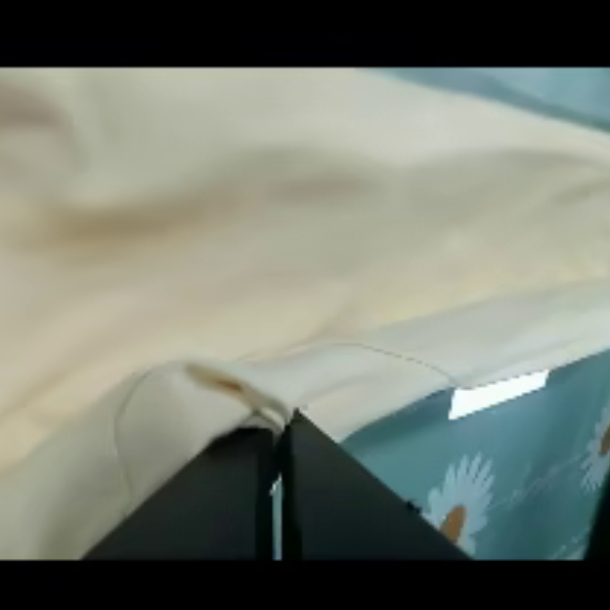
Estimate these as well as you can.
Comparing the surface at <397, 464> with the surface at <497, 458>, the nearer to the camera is the surface at <397, 464>.
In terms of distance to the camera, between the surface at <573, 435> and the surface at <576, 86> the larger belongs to the surface at <573, 435>.
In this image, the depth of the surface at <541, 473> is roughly 596 mm.
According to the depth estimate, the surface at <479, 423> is 493 mm from the camera.
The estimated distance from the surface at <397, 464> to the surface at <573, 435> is 267 mm.
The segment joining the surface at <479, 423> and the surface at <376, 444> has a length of 116 mm.
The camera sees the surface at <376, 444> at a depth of 408 mm.
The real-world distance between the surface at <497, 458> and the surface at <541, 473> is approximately 92 mm.
